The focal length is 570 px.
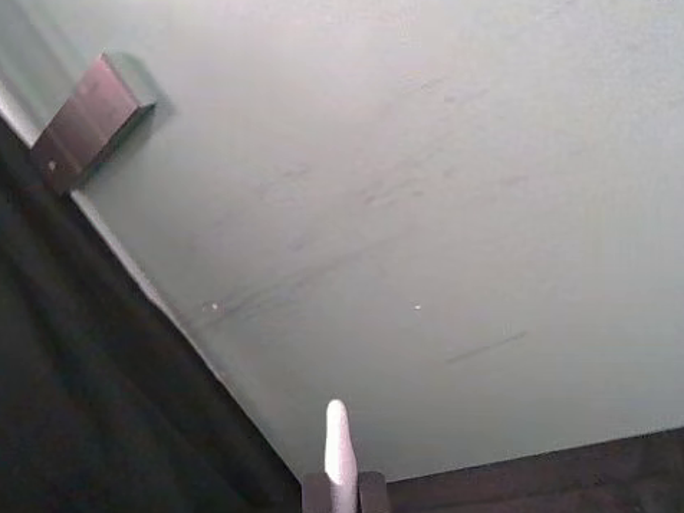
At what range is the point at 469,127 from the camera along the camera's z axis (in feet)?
2.131

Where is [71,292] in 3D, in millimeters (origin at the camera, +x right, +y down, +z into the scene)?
(-446, 59, 901)

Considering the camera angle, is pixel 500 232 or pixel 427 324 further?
pixel 427 324

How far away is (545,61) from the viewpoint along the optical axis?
23.35 inches

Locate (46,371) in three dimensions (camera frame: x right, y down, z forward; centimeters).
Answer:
(-47.3, 18.4, 86.7)

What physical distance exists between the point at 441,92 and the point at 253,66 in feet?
0.790

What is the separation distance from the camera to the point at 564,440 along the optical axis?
771mm

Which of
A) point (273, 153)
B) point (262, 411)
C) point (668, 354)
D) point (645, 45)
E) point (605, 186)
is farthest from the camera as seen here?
point (262, 411)

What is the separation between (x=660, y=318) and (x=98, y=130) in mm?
774

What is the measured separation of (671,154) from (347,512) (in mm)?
572

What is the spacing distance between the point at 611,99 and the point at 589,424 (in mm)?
411

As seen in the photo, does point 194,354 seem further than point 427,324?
Yes

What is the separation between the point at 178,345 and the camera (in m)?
0.947

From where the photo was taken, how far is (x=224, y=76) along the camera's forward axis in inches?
29.10

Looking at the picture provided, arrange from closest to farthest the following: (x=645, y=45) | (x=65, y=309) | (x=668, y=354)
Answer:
(x=645, y=45)
(x=668, y=354)
(x=65, y=309)

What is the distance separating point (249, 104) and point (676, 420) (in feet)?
2.165

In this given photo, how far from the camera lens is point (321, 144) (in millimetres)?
727

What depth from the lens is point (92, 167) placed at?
879 mm

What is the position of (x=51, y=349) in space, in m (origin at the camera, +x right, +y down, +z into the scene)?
(-0.470, 0.150, 0.876)

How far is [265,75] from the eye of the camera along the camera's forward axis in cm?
71.8

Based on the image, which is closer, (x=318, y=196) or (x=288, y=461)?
(x=318, y=196)

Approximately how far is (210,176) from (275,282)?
0.184m

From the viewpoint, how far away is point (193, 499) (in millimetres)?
944
